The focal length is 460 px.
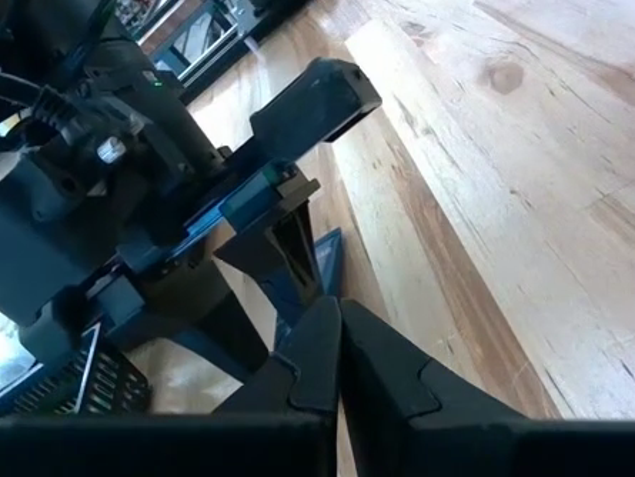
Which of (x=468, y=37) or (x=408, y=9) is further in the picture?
(x=408, y=9)

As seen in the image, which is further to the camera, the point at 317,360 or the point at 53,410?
the point at 53,410

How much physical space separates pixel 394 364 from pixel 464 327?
0.128m

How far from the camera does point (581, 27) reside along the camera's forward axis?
0.823ft

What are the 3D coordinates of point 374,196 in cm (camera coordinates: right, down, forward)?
(3.3, -2.5, 27.4)

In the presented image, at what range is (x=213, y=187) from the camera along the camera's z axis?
178 mm

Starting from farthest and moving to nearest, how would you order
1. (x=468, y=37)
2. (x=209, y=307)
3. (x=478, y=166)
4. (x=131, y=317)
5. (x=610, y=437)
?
1. (x=468, y=37)
2. (x=478, y=166)
3. (x=209, y=307)
4. (x=131, y=317)
5. (x=610, y=437)

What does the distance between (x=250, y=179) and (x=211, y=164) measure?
0.96 inches

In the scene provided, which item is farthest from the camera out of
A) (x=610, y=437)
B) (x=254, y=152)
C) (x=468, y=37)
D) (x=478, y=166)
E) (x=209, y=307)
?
(x=468, y=37)

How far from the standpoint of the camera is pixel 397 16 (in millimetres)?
400

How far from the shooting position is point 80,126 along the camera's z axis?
0.141m

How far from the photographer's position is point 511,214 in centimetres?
20.7

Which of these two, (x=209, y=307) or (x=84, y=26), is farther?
(x=209, y=307)

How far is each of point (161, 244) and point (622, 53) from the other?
0.226 m

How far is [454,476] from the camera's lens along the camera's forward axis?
45mm

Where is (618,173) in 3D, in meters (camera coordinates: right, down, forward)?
(0.119, -0.026, 0.188)

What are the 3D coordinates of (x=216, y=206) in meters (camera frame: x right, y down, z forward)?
(-0.039, -0.012, 0.175)

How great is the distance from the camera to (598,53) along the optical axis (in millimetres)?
232

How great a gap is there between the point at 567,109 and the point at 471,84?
6.9 centimetres

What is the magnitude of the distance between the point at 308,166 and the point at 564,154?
0.583 feet

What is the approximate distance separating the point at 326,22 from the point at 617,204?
0.411 metres

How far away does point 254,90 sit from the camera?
0.522m

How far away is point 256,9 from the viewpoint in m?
0.619
